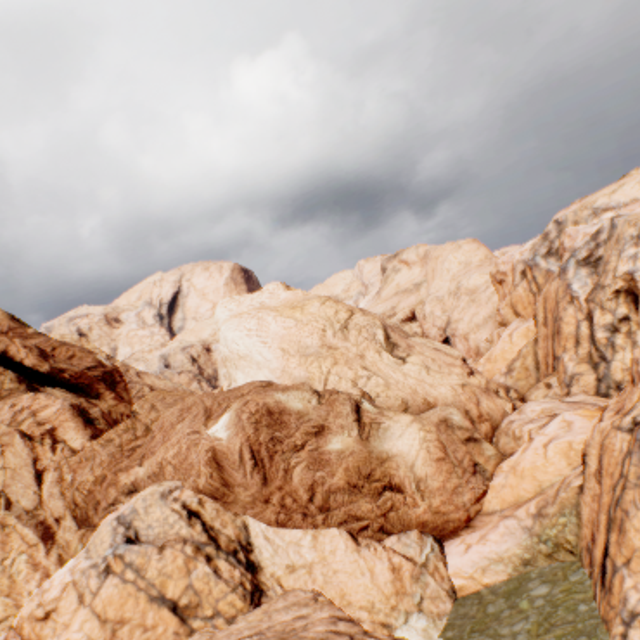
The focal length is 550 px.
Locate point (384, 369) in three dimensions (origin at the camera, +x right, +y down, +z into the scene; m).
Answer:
(4.56, 3.69, 38.44)

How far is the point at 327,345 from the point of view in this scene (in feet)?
130

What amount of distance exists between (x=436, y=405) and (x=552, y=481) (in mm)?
9577

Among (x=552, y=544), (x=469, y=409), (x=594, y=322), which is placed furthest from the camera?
(x=594, y=322)

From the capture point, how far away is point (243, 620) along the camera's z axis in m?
9.44

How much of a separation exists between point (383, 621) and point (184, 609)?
9314mm

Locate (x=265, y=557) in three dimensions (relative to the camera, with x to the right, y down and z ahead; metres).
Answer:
(-2.77, 12.24, 26.91)

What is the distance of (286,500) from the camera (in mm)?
28435

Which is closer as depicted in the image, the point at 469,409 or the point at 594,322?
the point at 469,409

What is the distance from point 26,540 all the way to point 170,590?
34.8ft

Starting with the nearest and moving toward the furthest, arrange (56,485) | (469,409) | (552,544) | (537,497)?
(552,544)
(537,497)
(56,485)
(469,409)

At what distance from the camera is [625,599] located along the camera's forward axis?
18.3m

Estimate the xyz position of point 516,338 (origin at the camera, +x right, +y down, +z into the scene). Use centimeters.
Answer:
(2152, 239, 6045)

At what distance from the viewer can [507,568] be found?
87.0 ft

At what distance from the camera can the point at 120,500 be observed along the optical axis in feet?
100

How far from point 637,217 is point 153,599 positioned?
39339 millimetres

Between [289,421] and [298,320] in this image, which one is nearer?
[289,421]

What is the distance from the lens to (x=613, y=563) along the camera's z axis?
64.7ft

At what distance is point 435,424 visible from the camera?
108 feet

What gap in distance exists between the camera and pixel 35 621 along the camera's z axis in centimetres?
2354

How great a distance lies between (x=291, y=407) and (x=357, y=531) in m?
7.76

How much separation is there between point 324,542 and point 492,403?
17.3 metres

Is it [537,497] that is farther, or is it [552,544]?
[537,497]
